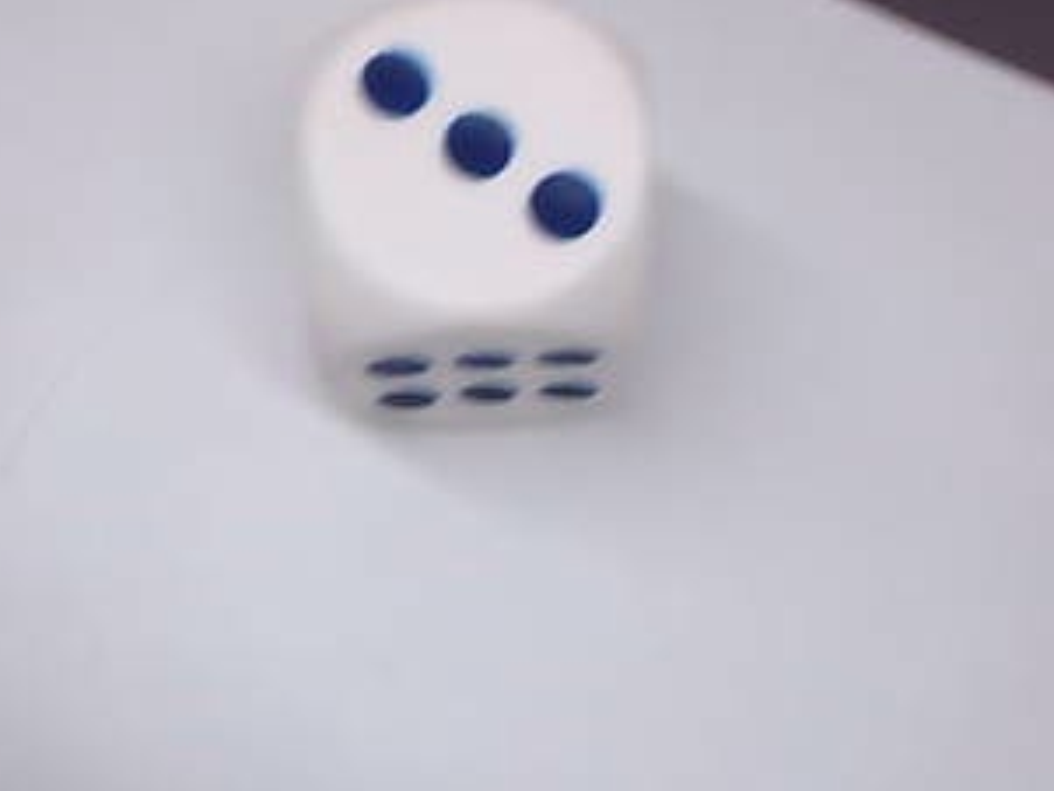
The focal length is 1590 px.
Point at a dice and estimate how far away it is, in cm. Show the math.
Position in the image: (481, 208)
Edges: (306, 216), (652, 196)
Size in pixels = √((652 − 306)² + (216 − 196)²) = 347 px
Actual size ≈ 7.9 cm
Distance from the camera = focal length × actual size ÷ size in pixels = 1590 × 7.9 ÷ 347 = 36.2 cm
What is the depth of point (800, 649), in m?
0.42
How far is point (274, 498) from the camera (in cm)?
42.3
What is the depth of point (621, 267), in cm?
36.2
